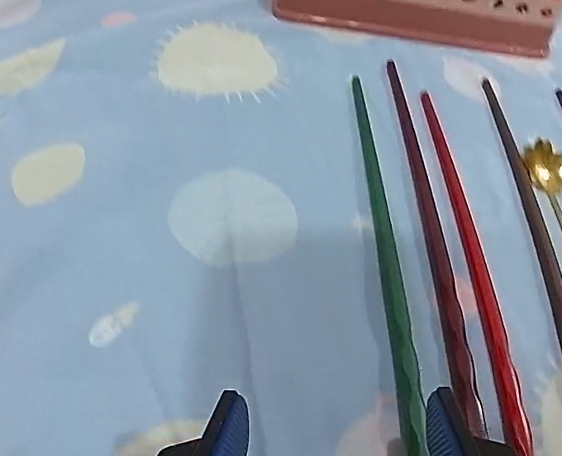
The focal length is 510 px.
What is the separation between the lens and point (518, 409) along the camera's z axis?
14.7cm

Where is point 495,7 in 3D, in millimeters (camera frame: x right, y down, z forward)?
(128, -140, 273)

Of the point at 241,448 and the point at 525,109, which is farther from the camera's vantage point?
the point at 525,109

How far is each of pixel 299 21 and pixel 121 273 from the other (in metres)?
0.192

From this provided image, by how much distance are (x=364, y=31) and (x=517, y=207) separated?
0.478 ft

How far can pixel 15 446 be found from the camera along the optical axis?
0.130 m

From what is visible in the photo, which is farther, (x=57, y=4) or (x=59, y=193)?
(x=57, y=4)

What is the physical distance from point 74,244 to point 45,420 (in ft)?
0.215

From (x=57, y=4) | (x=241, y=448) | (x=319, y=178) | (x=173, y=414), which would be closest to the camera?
(x=241, y=448)

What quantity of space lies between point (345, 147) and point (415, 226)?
1.95 inches

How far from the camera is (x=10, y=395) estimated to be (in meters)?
0.140

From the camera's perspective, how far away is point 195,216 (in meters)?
0.192

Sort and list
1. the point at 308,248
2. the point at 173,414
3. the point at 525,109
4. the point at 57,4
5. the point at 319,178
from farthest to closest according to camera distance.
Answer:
the point at 57,4 → the point at 525,109 → the point at 319,178 → the point at 308,248 → the point at 173,414

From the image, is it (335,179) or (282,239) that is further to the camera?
(335,179)

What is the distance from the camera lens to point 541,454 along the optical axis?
0.458ft

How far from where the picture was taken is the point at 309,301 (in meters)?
0.173

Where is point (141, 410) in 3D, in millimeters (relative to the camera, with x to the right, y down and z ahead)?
(-43, 55, 144)

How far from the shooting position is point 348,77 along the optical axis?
25.5 cm

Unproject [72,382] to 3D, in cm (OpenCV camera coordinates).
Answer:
(-6.7, 4.7, 14.6)

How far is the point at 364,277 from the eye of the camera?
0.181 meters

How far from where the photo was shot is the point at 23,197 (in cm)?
18.8

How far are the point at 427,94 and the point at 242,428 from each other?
0.653 feet

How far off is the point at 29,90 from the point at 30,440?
0.170 metres
